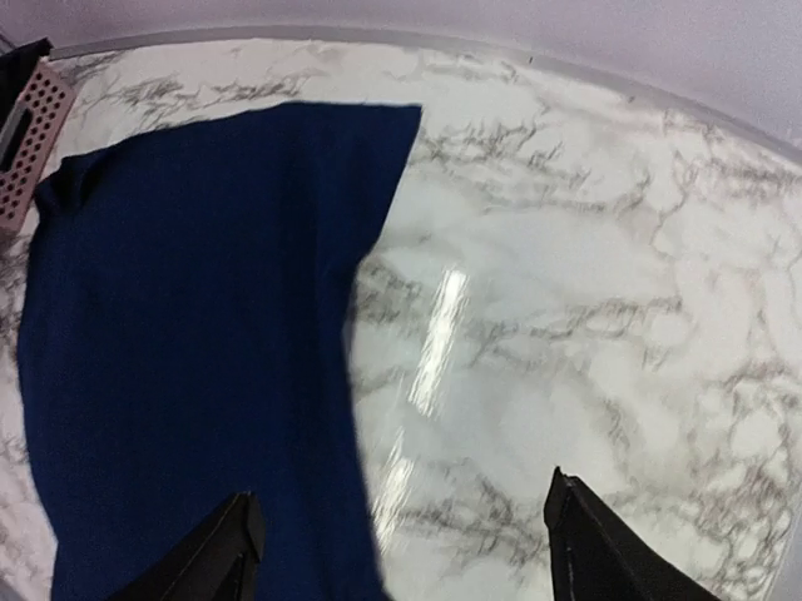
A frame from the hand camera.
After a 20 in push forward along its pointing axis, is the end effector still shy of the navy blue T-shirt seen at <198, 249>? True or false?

false

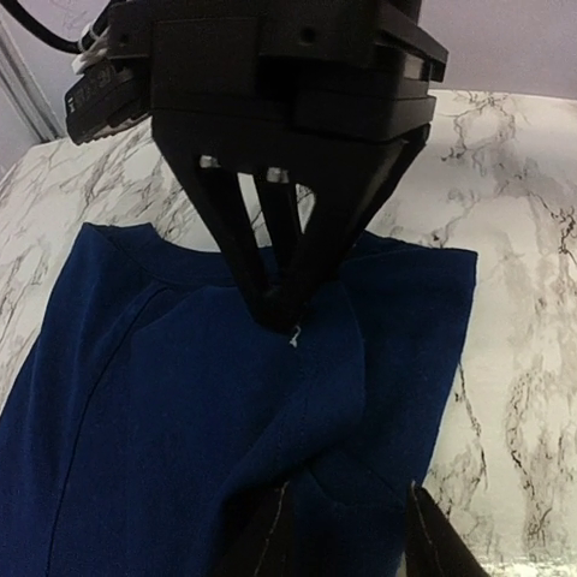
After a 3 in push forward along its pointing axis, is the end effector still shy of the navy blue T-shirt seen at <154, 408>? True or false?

false

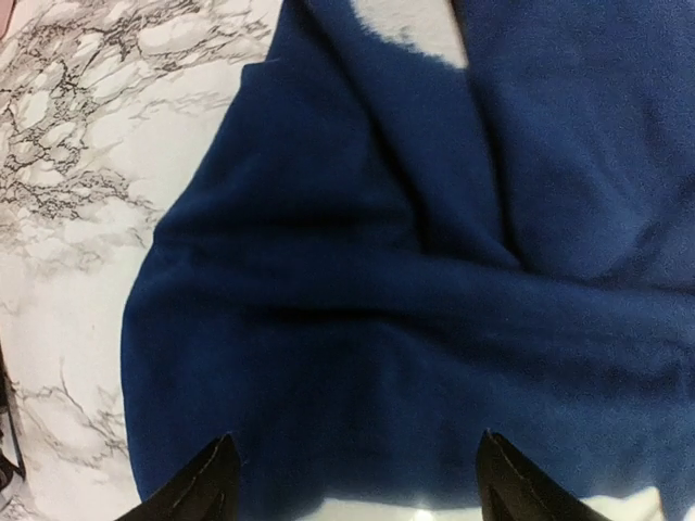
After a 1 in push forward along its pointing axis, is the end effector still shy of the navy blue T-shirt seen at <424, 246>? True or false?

true

